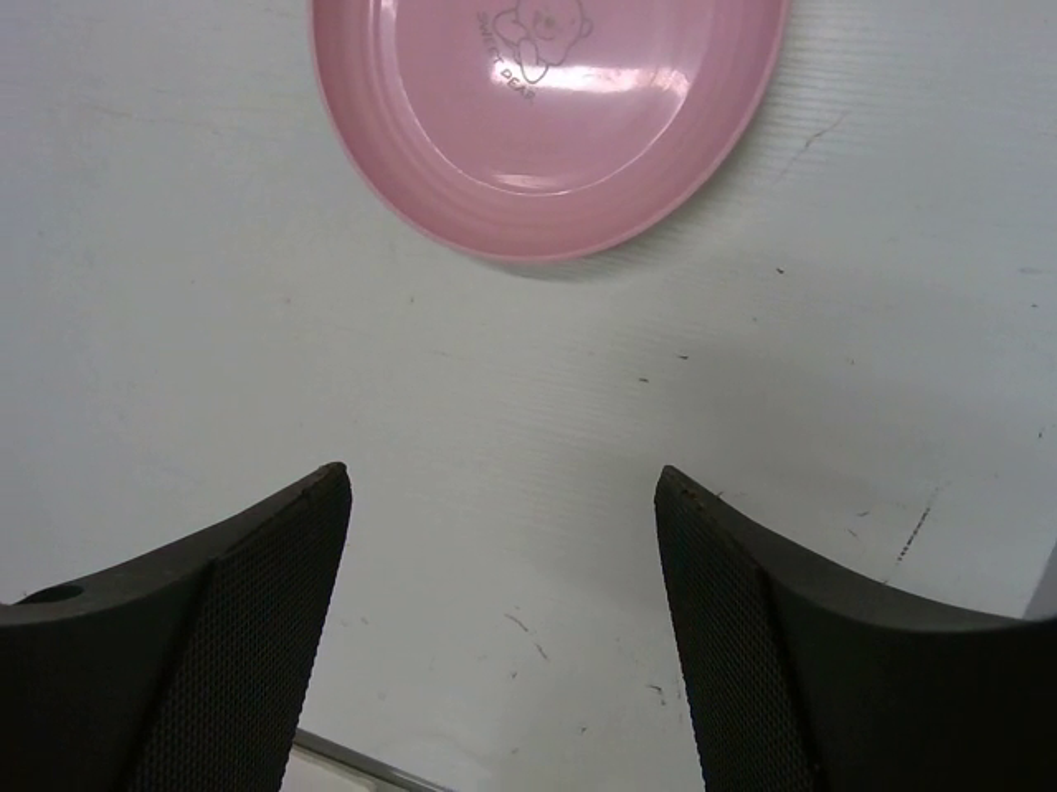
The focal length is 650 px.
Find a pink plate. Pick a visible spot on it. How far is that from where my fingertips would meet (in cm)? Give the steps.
Where the fingertips would meet: pixel (501, 478), depth: about 14.9 cm
Pink plate: pixel (530, 131), depth: about 30.0 cm
Ahead = object depth - fingertip depth = 30.0 - 14.9 = 15.1 cm
Right of the fingertips: about 0.7 cm
Down from the fingertips: about -14.5 cm
Distance = sqrt(ahead^2 + right^2 + down^2) = sqrt(15.1^2 + 0.7^2 + (-14.5)^2) = 20.9 cm
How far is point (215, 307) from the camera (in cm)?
38.0
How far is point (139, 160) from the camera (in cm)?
36.9
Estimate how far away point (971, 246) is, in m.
0.262
